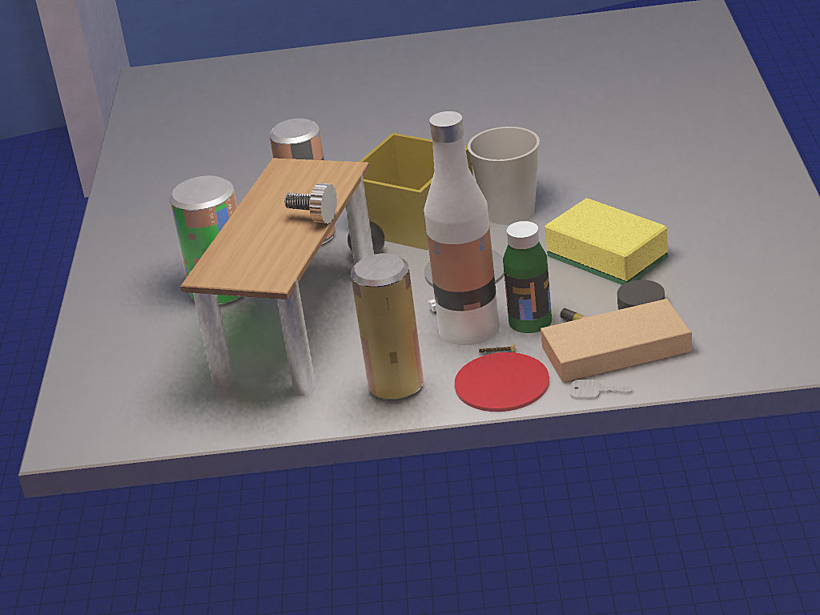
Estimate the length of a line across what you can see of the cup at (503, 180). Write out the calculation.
Physical size ≈ 10.7 cm
Edge pixels: (503, 126), (503, 224)
Size in pixels = 224 − 126 = 98 px
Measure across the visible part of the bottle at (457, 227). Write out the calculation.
Physical size ≈ 5.8 cm
Edge pixels: (427, 231), (488, 224)
Size in pixels = √((488 − 427)² + (231 − 224)²) = 61 px
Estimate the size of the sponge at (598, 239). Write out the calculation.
Physical size ≈ 12.1 cm
Edge pixels: (550, 222), (661, 261)
Size in pixels = √((661 − 550)² + (261 − 222)²) = 118 px
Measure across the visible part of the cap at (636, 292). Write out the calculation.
Physical size ≈ 4.6 cm
Edge pixels: (617, 297), (662, 286)
Size in pixels = √((662 − 617)² + (297 − 286)²) = 46 px
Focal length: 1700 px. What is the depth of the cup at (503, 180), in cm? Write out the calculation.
Depth = focal length × physical size ÷ size in pixels = 1700 × 10.7 ÷ 98 = 185.6 cm
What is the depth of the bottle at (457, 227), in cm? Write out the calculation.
Depth = focal length × physical size ÷ size in pixels = 1700 × 5.8 ÷ 61 = 161.6 cm
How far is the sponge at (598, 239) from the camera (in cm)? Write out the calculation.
Depth = focal length × physical size ÷ size in pixels = 1700 × 12.1 ÷ 118 = 174.3 cm
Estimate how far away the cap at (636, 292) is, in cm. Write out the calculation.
Depth = focal length × physical size ÷ size in pixels = 1700 × 4.6 ÷ 46 = 170.0 cm
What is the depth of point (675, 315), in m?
1.612
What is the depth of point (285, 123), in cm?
179.5
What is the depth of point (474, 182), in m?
1.580
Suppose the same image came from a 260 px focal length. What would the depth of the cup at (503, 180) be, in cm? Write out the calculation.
Depth = focal length × physical size ÷ size in pixels = 260 × 10.7 ÷ 98 = 28.4 cm
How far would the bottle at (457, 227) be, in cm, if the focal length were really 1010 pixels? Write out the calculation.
Depth = focal length × physical size ÷ size in pixels = 1010 × 5.8 ÷ 61 = 96.0 cm
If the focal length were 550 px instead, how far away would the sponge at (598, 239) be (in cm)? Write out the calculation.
Depth = focal length × physical size ÷ size in pixels = 550 × 12.1 ÷ 118 = 56.4 cm
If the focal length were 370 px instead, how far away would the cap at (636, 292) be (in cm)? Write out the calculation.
Depth = focal length × physical size ÷ size in pixels = 370 × 4.6 ÷ 46 = 37.0 cm
